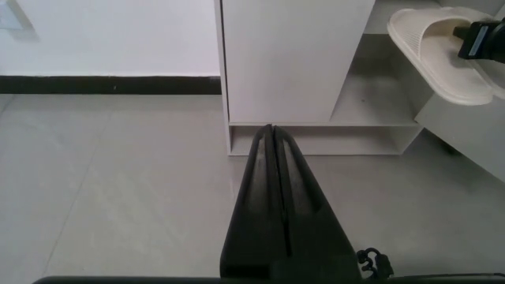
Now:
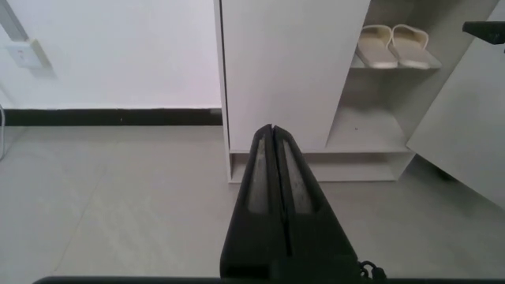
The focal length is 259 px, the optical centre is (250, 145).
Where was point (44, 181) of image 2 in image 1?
[38, 152]
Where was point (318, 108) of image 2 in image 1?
[324, 79]
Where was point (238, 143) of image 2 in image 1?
[238, 115]
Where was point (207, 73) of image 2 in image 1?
[205, 38]
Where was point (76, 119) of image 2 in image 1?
[67, 87]
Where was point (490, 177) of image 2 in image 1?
[501, 156]
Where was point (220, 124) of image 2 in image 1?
[219, 94]
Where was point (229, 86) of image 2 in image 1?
[228, 54]
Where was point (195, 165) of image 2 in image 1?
[193, 136]
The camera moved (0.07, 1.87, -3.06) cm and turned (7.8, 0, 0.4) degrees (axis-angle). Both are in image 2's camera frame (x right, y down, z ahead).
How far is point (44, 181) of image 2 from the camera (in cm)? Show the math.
Match in image 1: (38, 152)
Lens distortion: small
With the camera's turn undone = (38, 152) rotated by (-7.8, 0, -0.4) degrees = (35, 189)
Shift in x = 35 - 44 = -9 px, too small to triangulate
Estimated depth ~ 73.7 cm
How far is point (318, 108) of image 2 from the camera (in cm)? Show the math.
Match in image 1: (324, 79)
Lens distortion: small
With the camera's turn undone = (324, 79) rotated by (-7.8, 0, -0.4) degrees = (322, 115)
Shift in y = 115 - 108 = 7 px, too small to triangulate
Estimated depth ~ 56.2 cm
